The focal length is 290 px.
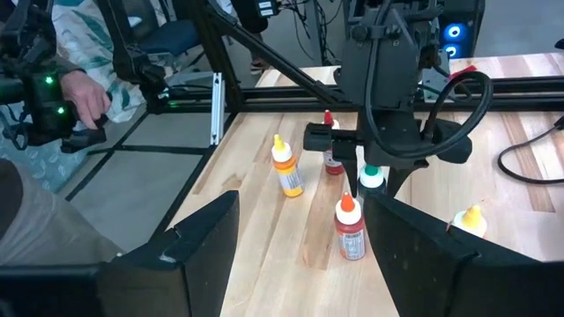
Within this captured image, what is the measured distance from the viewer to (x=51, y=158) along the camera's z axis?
79.76 inches

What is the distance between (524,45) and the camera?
1.98 m

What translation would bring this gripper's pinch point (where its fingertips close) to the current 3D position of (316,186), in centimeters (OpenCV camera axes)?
(4.9, 3.1, 36.2)

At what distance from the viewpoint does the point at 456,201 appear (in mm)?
394

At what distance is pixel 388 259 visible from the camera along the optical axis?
0.09 m

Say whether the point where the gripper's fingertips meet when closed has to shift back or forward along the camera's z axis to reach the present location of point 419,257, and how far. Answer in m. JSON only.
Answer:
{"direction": "back", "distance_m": 0.038}

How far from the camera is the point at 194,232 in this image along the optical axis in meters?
0.07

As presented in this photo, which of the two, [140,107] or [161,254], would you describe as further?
[140,107]

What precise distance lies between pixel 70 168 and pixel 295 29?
194.2cm

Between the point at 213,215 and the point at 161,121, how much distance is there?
255.0 centimetres

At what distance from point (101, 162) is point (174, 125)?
2.000ft

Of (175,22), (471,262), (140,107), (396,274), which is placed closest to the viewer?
(471,262)

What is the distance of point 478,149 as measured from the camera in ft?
1.46

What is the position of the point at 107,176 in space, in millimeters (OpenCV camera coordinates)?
(-1231, 144, 2024)

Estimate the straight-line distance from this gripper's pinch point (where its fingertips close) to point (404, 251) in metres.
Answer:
0.04

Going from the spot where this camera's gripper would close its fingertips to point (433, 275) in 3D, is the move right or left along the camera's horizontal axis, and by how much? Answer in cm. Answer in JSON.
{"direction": "right", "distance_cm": 2.5}

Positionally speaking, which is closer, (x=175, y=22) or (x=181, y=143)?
(x=181, y=143)

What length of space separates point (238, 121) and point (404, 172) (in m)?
0.41

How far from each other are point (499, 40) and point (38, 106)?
2.71 metres

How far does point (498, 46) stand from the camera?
2.05 meters

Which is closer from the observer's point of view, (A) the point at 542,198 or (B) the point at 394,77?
(B) the point at 394,77

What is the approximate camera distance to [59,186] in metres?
2.09

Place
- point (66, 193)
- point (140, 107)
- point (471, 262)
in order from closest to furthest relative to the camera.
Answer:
point (471, 262) → point (66, 193) → point (140, 107)

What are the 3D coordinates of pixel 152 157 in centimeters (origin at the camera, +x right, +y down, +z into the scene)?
(-93.4, 0.6, 207.0)

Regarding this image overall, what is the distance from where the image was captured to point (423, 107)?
52.6 centimetres

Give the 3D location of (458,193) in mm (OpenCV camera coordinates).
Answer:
(251, 52, 401)

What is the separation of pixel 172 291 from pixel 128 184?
2.12m
